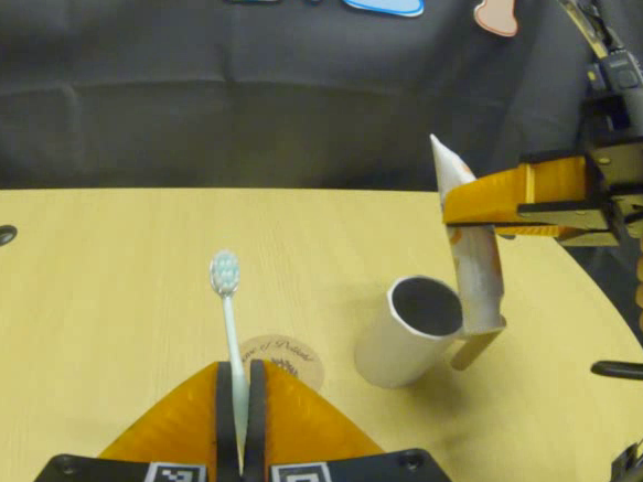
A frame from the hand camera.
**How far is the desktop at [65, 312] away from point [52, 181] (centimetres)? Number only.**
41.7

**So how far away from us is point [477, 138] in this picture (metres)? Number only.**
0.779

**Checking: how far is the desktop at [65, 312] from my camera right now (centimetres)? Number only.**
33.6

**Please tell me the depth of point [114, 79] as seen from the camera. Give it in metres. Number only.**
0.497

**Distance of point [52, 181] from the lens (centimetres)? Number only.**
56.5

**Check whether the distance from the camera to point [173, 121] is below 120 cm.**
yes

